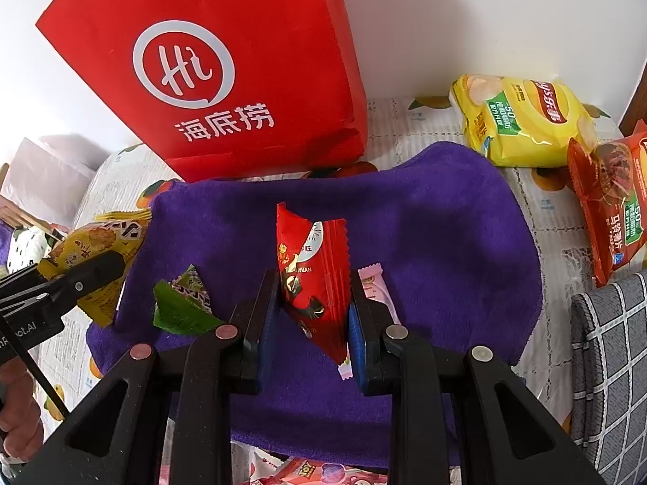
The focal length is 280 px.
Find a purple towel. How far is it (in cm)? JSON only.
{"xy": [443, 221], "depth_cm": 20.0}
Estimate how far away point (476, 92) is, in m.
0.224
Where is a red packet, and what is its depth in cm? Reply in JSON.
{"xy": [312, 250], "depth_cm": 10.2}
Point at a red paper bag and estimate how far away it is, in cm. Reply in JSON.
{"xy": [204, 24], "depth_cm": 14.3}
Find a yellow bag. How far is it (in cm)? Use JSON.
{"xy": [517, 121], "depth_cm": 19.8}
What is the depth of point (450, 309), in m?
0.176
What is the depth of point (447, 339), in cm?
16.9
